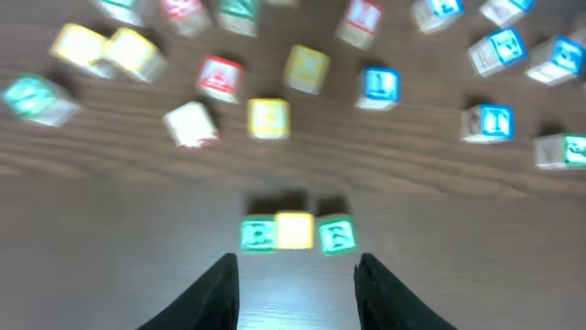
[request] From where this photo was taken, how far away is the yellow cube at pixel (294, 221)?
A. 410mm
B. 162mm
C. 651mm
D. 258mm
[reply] D
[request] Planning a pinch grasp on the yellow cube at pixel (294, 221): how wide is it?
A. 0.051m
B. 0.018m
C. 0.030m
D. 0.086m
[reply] C
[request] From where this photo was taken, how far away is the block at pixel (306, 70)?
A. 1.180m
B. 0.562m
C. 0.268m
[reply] C
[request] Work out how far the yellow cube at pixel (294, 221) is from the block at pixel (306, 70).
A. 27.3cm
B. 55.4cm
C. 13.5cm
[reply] C
